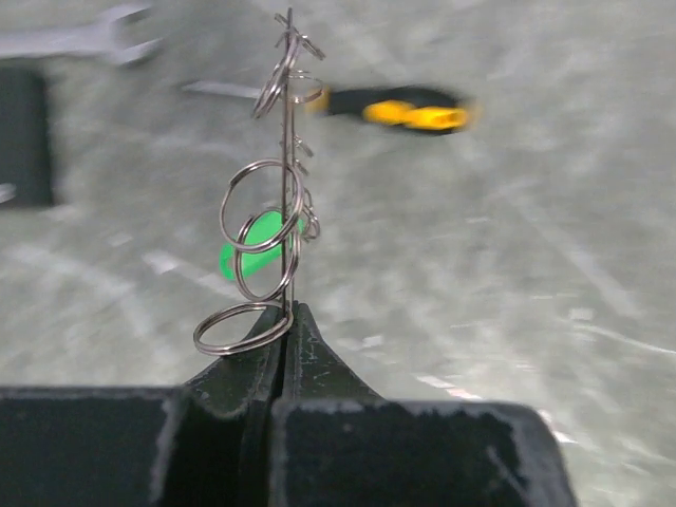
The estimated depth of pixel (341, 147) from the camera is 321 mm.
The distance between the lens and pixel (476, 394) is 326 mm.
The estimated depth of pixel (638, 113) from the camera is 315 mm.
